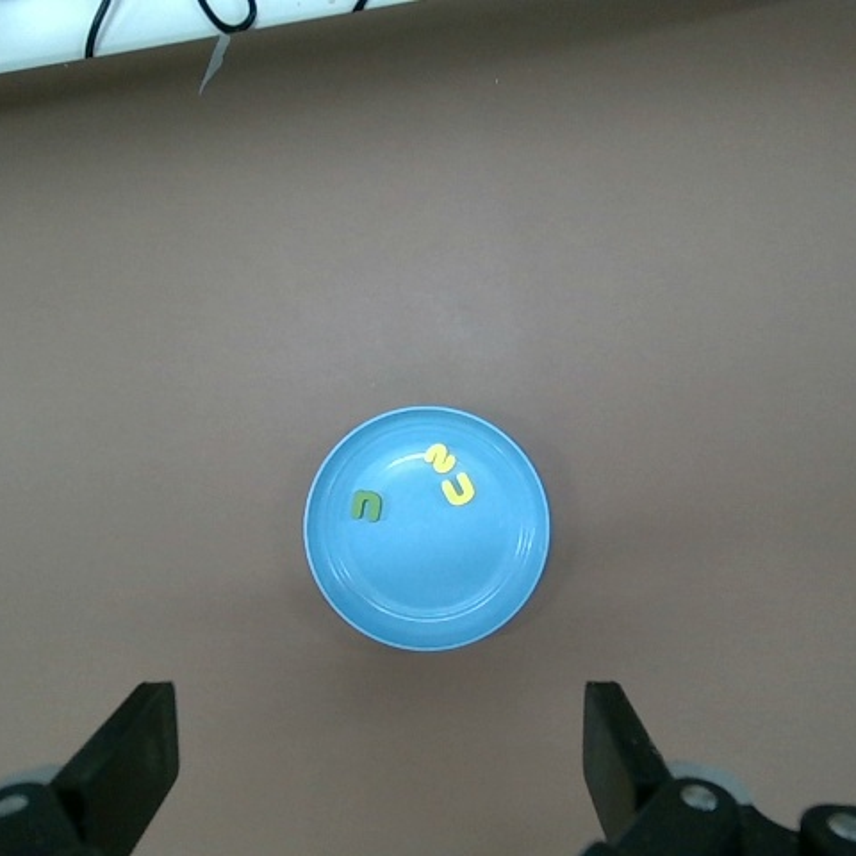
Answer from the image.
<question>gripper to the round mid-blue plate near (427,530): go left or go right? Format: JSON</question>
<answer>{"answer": "right"}</answer>
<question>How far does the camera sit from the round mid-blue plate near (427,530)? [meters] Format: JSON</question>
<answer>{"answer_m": 0.573}</answer>
